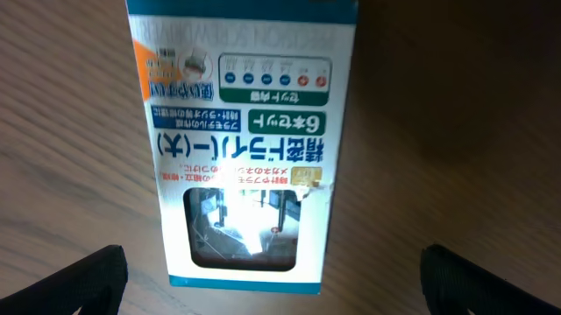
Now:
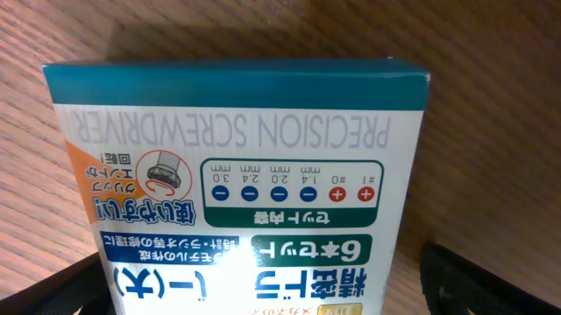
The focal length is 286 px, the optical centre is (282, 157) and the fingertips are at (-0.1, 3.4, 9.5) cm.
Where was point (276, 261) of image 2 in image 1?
[263, 129]
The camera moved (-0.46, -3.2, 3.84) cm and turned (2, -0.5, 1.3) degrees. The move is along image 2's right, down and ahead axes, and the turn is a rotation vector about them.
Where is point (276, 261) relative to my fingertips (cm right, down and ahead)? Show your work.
In image 1: (263, 129)
Lens distortion: small
Without the rotation = (263, 129) rotated by (-2, 0.5, -1.3) degrees = (265, 139)
Disparity in y = 139 − 261 = -122 px
Pixels from centre = 139 − 157 = -18 px
Depth = (focal length × move down − pixels from centre × move ahead) ÷ disparity = (286 × (-3.2) − (-18) × 3.84) ÷ (-122) = (-915.2 − (-69.12)) ÷ (-122) = -846.08 ÷ (-122) = 6.9 cm
Right of the camera = (x − centre x) × depth ÷ focal length = (276 − 282) × 6.9 ÷ 286 = -0.1 cm
Down from the camera = (y − centre y) × depth ÷ focal length = (261 − 157) × 6.9 ÷ 286 = 2.5 cm
From the fingertips = (right, down, depth) − fingertips = (-0.1, 2.5, 6.9) − (-0.1, 3.4, 9.5) = (0.0, -0.9, -2.6) cm
Between the fingers? no
